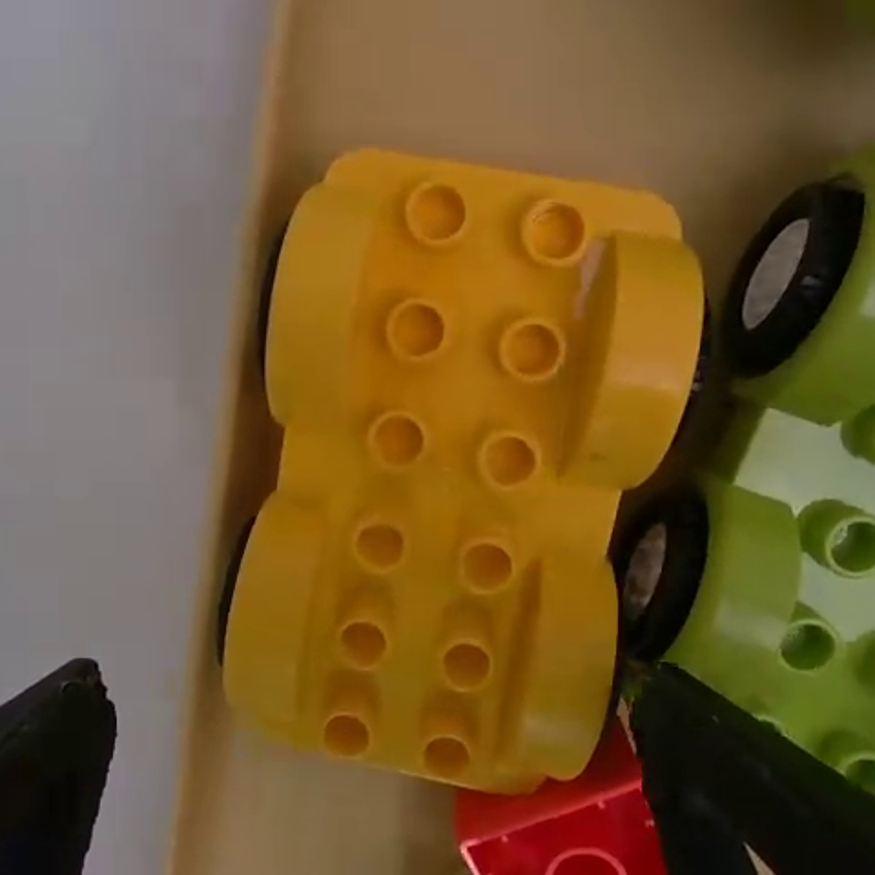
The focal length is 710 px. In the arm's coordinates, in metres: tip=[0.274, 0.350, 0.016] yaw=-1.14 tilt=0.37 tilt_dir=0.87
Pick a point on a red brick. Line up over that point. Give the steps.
Red brick: at (569, 832)
Spot straight below the gripper: (387, 650)
Offset right in the picture ≈ 0.030 m
Offset up in the picture ≈ -0.031 m
Picture right, in the arm's axes = (cos(yaw), sin(yaw)) = (cos(-1.14), sin(-1.14)) = (0.418, -0.909)
Picture up, in the arm's axes = (-sin(yaw), cos(yaw)) = (0.909, 0.418)
Move = offset right × picture right + offset up × picture up = 0.030 × (0.418, -0.909) + (-0.031) × (0.909, 0.418) = (-0.016, -0.040) m
Goal = tip + move = (0.274, 0.350) + (-0.016, -0.040) = (0.258, 0.310) m
Distance to move = √((-0.016)² + (-0.040)²) = 0.043 m
Lined up before the move (within 0.02 m)? 0.043 ≥ 0.02, so no
